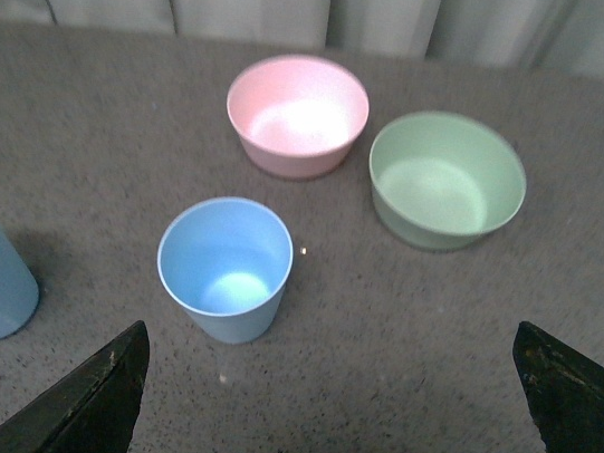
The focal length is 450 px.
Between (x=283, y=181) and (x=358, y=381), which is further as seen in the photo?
(x=283, y=181)

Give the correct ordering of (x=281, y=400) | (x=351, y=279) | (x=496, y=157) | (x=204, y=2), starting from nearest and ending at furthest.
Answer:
(x=281, y=400) < (x=351, y=279) < (x=496, y=157) < (x=204, y=2)

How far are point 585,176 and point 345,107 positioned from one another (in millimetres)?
225

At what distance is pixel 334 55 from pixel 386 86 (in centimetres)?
7.3

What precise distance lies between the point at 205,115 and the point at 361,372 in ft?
0.901

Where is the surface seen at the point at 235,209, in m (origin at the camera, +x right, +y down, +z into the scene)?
(-0.042, -0.011, 0.276)

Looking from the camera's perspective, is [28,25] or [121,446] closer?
[121,446]

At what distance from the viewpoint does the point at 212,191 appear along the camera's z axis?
375 mm

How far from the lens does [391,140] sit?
1.212 ft

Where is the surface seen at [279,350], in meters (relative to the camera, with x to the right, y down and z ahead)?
(-0.015, 0.085, 0.302)

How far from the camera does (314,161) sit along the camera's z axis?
0.354m

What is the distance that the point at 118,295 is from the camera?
318mm

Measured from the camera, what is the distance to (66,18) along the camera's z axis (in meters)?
0.495

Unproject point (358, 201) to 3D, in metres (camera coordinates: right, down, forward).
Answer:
(0.048, -0.021, 0.376)

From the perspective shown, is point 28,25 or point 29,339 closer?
point 29,339

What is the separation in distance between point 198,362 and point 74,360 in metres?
0.083

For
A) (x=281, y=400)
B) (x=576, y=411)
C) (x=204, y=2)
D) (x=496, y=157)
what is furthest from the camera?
(x=204, y=2)

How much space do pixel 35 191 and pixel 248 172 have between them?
18.1 cm

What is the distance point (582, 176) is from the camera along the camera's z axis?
16.01 inches

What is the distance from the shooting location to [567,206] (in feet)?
1.268

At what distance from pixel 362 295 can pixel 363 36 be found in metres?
0.310

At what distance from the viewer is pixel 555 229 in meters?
0.372

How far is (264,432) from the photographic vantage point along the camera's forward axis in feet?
0.898
